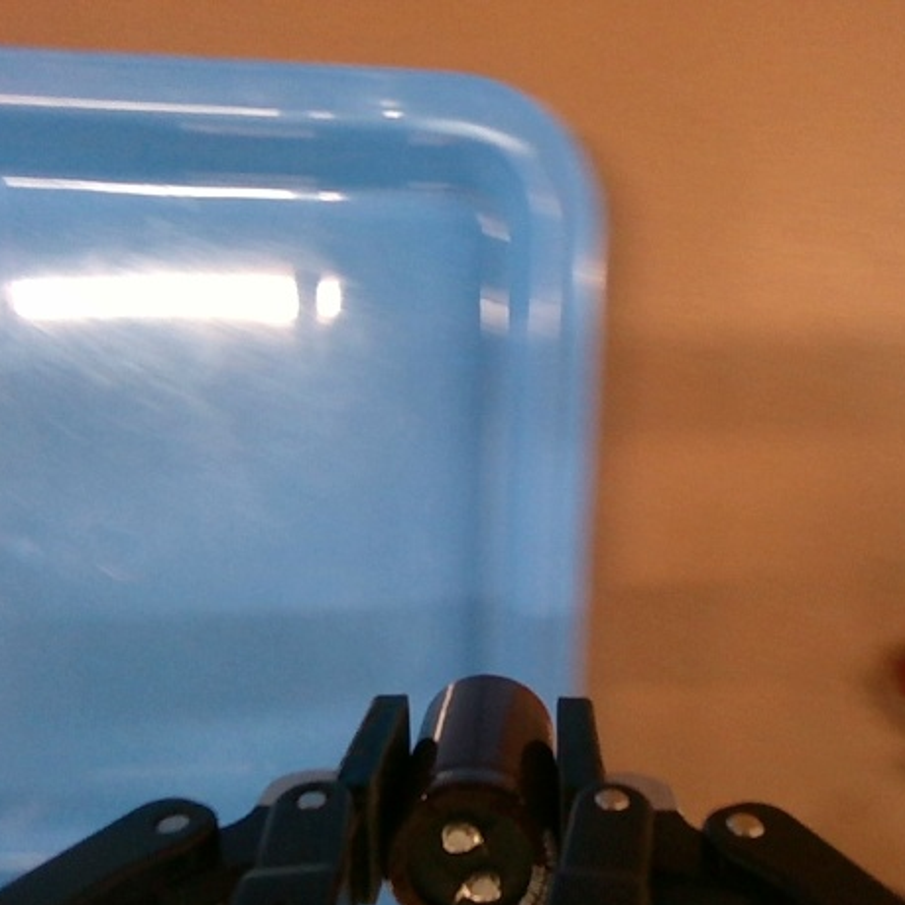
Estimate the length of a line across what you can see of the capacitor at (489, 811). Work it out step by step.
True size ≈ 2.4 cm
Edges: (412, 793), (553, 826)
Apparent size = √((553 - 412)² + (826 - 793)²) = 145 px
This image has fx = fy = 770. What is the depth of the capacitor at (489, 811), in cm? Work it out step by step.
Distance from the camera = focal length · true size / apparent size = 770 · 2.4 / 145 = 12.7 cm
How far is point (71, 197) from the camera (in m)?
0.213
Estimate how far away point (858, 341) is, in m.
0.234
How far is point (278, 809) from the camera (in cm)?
11.6
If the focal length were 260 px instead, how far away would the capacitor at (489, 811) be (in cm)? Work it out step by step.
Distance from the camera = focal length · true size / apparent size = 260 · 2.4 / 145 = 4.3 cm
